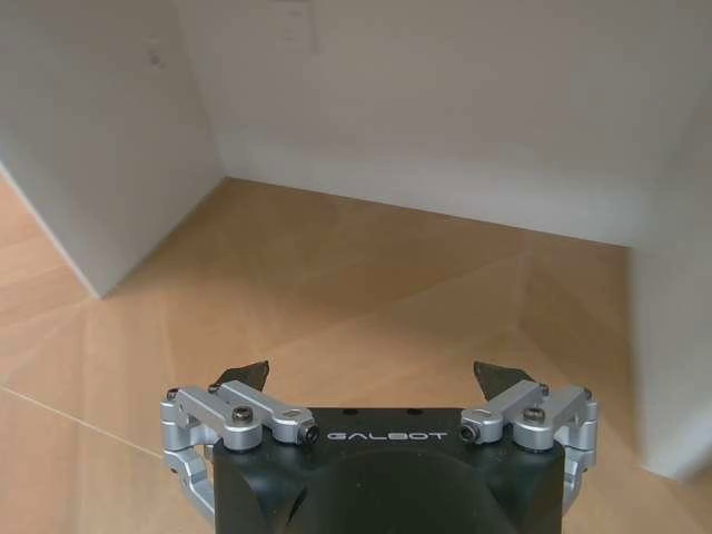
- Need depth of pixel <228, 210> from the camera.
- 108.0 centimeters
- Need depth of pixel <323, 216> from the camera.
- 103.8 centimeters
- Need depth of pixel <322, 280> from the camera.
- 89.1 centimeters
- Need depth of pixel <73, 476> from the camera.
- 64.1 centimeters
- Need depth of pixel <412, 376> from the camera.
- 72.2 centimeters
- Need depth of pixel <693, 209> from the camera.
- 58.9 centimeters
